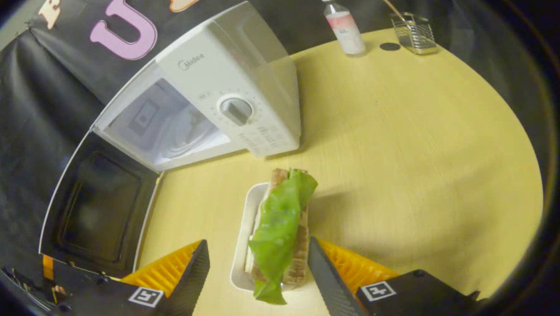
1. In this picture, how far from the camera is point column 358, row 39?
Approx. 35 cm.
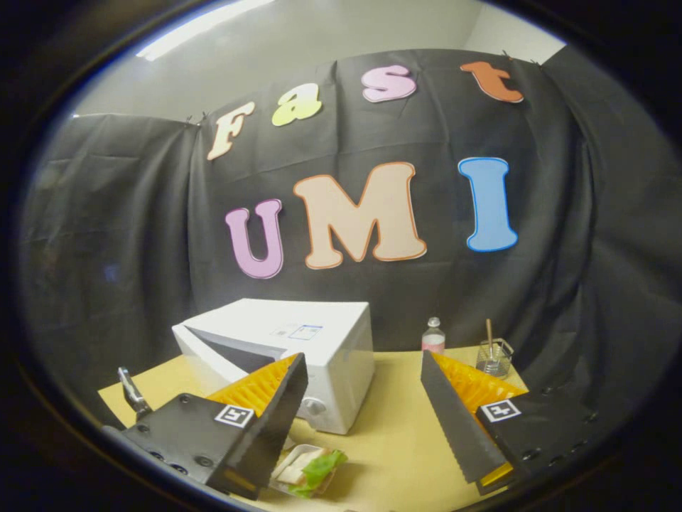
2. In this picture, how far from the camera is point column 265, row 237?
Approx. 74 cm.
